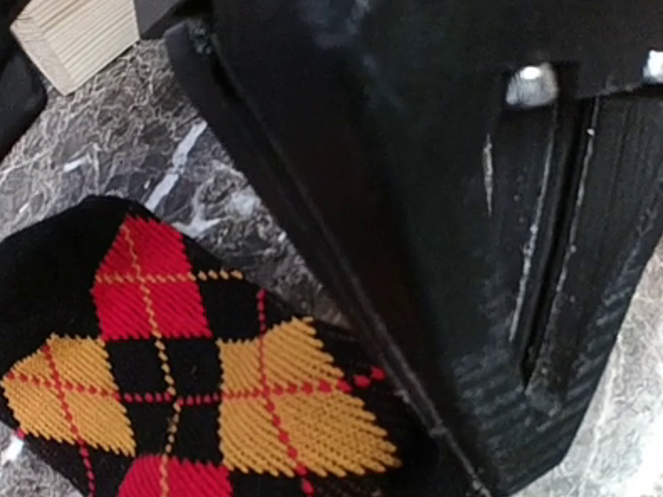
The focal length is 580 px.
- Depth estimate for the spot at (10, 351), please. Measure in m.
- 0.142 meters
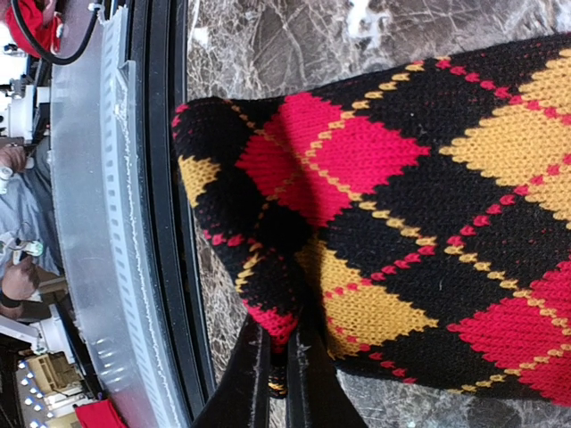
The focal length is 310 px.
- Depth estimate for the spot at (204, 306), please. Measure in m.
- 0.142 meters
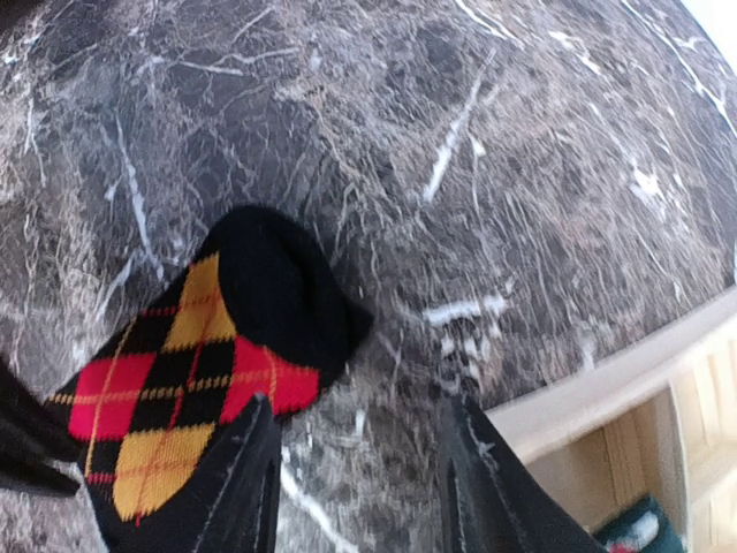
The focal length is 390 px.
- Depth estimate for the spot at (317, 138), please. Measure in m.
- 0.183 meters
